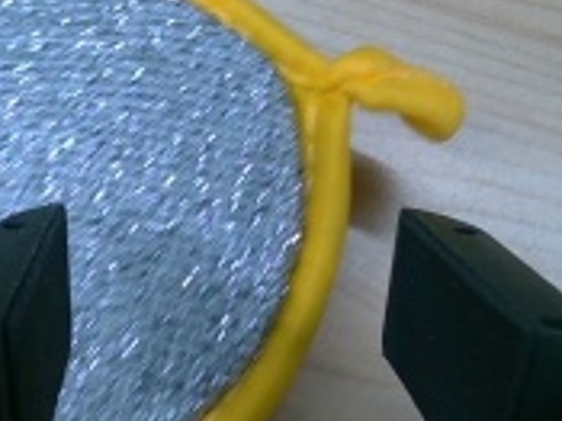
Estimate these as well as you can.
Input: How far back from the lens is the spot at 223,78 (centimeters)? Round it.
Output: It's 13 centimeters away.
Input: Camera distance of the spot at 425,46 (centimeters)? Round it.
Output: I'd estimate 17 centimeters.
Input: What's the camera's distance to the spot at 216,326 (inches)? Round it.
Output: 5 inches, roughly.
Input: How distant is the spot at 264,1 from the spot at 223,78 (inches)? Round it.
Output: That's roughly 2 inches.
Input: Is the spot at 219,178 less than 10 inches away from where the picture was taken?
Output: yes
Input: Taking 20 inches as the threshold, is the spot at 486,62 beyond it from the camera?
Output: no
